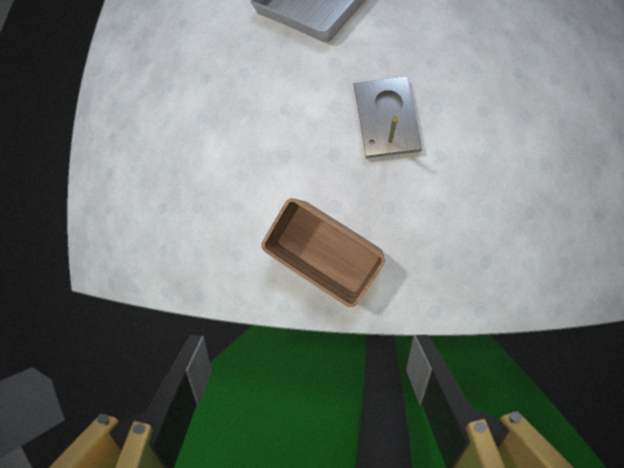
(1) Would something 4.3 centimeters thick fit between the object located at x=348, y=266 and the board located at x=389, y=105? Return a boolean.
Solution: true
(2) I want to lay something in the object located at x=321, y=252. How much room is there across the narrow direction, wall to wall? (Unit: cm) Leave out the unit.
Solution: 4.4
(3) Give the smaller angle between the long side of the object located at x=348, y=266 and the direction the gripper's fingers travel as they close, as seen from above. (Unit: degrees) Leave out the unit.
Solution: 32
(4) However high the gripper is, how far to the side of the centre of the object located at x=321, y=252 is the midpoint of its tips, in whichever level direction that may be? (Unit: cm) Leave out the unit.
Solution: 3.9
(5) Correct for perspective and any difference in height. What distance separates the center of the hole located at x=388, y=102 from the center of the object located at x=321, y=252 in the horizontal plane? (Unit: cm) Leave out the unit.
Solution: 14.3
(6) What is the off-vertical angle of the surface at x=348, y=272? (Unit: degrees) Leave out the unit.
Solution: 90
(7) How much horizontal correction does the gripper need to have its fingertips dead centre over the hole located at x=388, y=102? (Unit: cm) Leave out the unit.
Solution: 17.4
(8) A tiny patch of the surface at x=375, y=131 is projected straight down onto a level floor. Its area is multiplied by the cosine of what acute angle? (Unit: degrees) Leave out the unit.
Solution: 0
